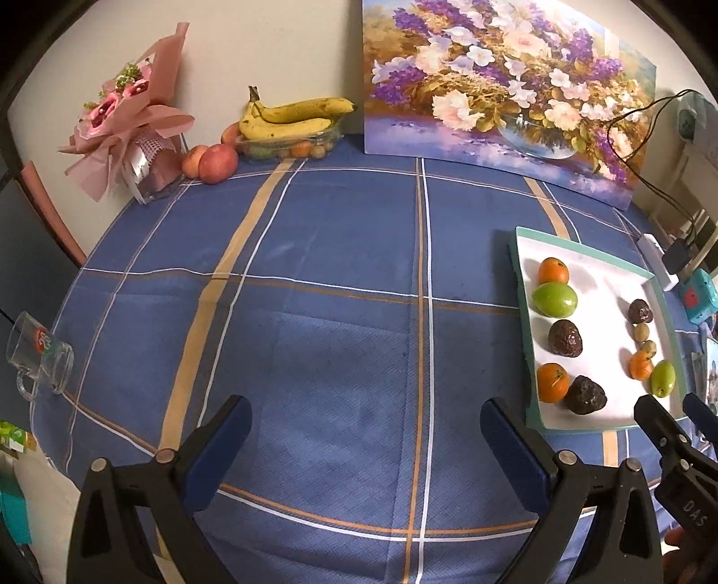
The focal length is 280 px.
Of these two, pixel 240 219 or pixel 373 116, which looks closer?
pixel 240 219

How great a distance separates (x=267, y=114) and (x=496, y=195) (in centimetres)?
41.3

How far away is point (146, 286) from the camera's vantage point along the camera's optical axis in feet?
0.934

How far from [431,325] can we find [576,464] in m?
0.196

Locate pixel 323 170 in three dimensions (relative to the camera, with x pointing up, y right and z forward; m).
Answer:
(0.228, -0.061, 0.386)

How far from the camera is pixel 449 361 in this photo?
9.02 inches

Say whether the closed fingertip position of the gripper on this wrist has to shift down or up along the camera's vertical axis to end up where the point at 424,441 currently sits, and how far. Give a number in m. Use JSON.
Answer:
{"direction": "down", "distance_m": 0.063}

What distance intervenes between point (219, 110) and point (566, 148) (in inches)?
26.89

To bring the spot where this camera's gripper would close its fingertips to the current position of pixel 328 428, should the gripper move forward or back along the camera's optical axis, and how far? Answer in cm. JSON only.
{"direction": "forward", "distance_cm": 7.2}

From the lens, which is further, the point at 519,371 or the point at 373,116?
the point at 373,116

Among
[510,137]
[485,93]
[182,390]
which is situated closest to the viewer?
[182,390]

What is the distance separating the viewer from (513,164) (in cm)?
37.8

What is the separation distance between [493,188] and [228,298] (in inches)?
15.68

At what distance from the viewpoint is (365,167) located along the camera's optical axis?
387 millimetres

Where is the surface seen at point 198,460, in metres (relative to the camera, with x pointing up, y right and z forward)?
(-0.042, -0.048, 0.061)

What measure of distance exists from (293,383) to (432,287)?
0.161 metres

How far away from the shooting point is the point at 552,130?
0.309 m

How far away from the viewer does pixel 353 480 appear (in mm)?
181

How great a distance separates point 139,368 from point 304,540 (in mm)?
243

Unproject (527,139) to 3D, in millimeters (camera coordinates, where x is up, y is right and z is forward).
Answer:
(301, 282, 337)

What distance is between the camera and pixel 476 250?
292 mm

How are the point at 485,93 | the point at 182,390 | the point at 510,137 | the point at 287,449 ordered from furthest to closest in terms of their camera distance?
the point at 510,137 > the point at 485,93 > the point at 182,390 > the point at 287,449

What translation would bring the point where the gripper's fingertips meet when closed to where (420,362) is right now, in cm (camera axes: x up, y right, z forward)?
(-0.5, 4.9, 9.9)

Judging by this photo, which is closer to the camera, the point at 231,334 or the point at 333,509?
the point at 333,509

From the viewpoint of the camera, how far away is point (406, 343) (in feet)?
0.784

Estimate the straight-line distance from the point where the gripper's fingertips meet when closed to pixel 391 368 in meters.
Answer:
0.101

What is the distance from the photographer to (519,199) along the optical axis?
1.128ft
